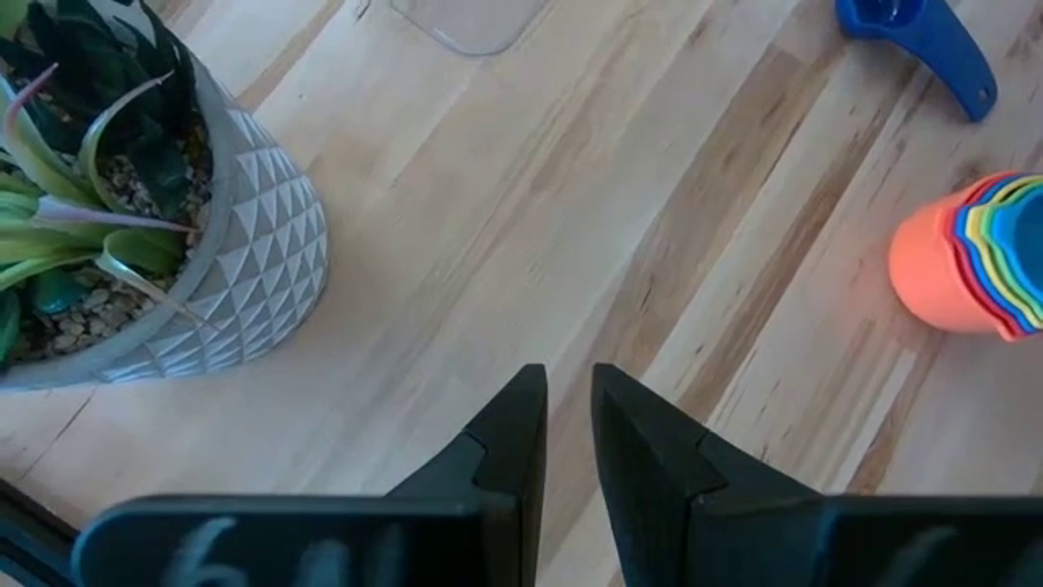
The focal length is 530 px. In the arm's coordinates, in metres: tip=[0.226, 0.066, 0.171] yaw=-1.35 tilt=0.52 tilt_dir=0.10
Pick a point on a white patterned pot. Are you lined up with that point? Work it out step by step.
White patterned pot: pixel (251, 282)
Going straight down, the gripper lands at: (522, 387)
Gap right in the image ≈ -0.107 m
Gap up in the image ≈ 0.039 m
Image right, in the arm's axes = (cos(yaw), sin(yaw)) = (cos(-1.35), sin(-1.35)) = (0.219, -0.976)
Image up, in the arm's axes = (-sin(yaw), cos(yaw)) = (0.976, 0.219)
Move = gap right * image right + gap up * image up = -0.107 * (0.219, -0.976) + 0.039 * (0.976, 0.219) = (0.015, 0.113) m
Target = tip + move = (0.226, 0.066) + (0.015, 0.113) = (0.241, 0.179) m
Distance to move = sqrt(0.015^2 + 0.113^2) = 0.114 m
Lined up (within 0.02 m)? 0.114 >= 0.02, so no
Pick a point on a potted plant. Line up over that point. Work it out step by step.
Potted plant: pixel (165, 263)
Going straight down, the gripper lands at: (522, 387)
Gap right in the image ≈ -0.125 m
Gap up in the image ≈ 0.041 m
Image right, in the arm's axes = (cos(yaw), sin(yaw)) = (cos(-1.35), sin(-1.35)) = (0.219, -0.976)
Image up, in the arm's axes = (-sin(yaw), cos(yaw)) = (0.976, 0.219)
Move = gap right * image right + gap up * image up = -0.125 * (0.219, -0.976) + 0.041 * (0.976, 0.219) = (0.013, 0.131) m
Target = tip + move = (0.226, 0.066) + (0.013, 0.131) = (0.239, 0.197) m
Distance to move = sqrt(0.013^2 + 0.131^2) = 0.132 m
Lined up before moving (within 0.02 m)? 0.132 >= 0.02, so no
